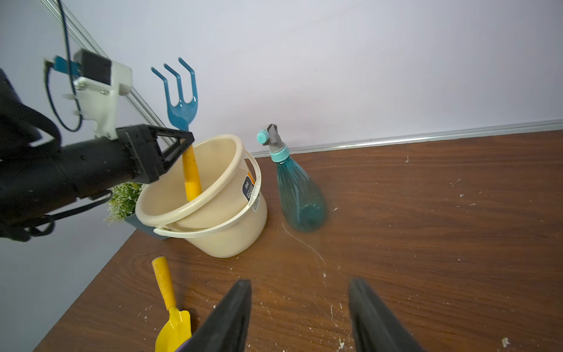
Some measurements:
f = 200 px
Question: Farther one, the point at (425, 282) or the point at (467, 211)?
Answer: point at (467, 211)

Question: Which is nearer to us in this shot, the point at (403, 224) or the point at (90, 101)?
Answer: point at (90, 101)

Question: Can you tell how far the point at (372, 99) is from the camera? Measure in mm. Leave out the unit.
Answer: 467

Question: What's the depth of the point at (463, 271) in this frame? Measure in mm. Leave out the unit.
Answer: 285

